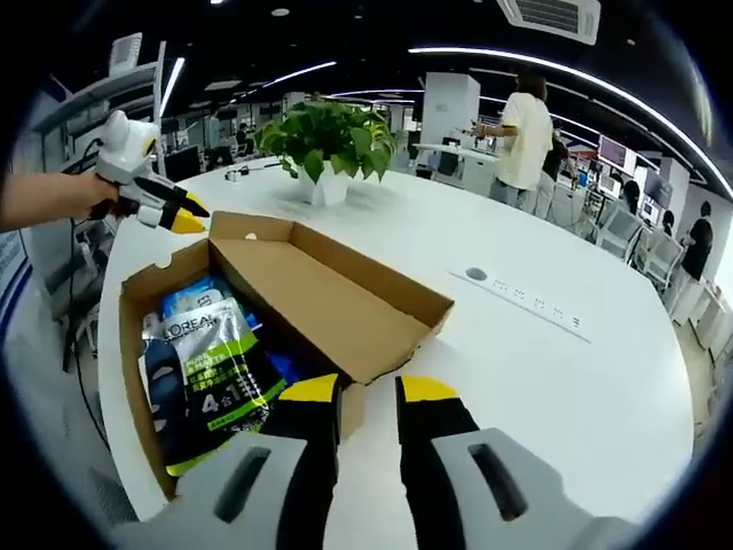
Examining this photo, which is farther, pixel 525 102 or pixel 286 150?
pixel 525 102

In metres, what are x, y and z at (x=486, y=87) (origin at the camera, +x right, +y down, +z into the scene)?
(2.903, -4.495, 4.105)

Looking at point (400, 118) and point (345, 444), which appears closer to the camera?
point (345, 444)

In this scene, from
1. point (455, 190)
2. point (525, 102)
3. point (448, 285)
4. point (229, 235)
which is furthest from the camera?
point (525, 102)

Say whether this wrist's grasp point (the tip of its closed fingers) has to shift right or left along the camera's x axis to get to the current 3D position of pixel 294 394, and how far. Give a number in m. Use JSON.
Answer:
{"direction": "left", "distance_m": 0.041}

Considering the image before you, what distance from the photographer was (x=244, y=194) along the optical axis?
74.7 centimetres

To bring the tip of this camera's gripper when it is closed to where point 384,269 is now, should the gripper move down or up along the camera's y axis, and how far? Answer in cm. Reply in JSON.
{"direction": "up", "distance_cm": 5.7}

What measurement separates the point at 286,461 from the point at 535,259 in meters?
0.582

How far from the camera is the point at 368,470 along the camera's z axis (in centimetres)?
15.1

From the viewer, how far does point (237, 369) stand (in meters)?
0.159

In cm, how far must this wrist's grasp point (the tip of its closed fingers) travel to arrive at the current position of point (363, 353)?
4.7

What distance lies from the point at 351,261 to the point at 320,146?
0.345 metres

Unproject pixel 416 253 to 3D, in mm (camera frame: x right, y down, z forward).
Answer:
(90, -32, 443)

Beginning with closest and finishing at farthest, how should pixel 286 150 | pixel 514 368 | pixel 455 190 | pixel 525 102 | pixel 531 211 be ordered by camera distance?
pixel 514 368
pixel 286 150
pixel 455 190
pixel 525 102
pixel 531 211

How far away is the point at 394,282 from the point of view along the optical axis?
29.2cm

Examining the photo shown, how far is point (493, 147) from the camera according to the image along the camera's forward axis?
4.199m

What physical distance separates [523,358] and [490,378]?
65 millimetres

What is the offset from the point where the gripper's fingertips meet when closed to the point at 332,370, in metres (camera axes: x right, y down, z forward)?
(-0.035, 0.012, 0.024)

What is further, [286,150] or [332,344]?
[286,150]

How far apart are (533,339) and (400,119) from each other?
648.6cm

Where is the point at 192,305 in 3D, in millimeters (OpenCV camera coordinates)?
(-223, 44, 248)

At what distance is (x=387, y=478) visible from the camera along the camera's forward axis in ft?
0.475

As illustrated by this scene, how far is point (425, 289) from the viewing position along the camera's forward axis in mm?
270

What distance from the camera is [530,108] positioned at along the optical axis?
110.1 cm

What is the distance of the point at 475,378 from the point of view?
0.752 feet

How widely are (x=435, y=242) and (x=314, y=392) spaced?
17.51 inches

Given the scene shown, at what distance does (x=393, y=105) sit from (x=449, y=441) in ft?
22.372
